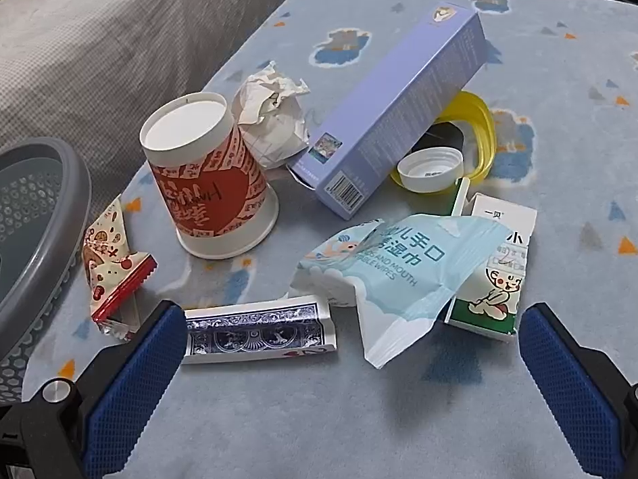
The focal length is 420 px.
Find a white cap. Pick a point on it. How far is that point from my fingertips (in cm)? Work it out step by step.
Where the fingertips would meet: at (357, 304), depth ≈ 12.9 cm
White cap: at (428, 170), depth ≈ 24.3 cm
Ahead = object depth - fingertip depth = 24.3 - 12.9 = 11.4 cm
Right of the fingertips ≈ 4.3 cm
Down from the fingertips ≈ -4.8 cm
Straight-line distance = √(ahead² + right² + down²) = √(11.4² + 4.3² + (-4.8)²) = 13.1 cm
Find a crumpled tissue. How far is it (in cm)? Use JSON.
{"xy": [273, 116], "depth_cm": 23.0}
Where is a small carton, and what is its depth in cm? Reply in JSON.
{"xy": [496, 278], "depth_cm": 18.9}
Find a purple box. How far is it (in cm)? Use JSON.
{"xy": [401, 109], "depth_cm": 23.6}
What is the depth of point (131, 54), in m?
0.57
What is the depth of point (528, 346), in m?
0.10
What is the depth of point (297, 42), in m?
0.43
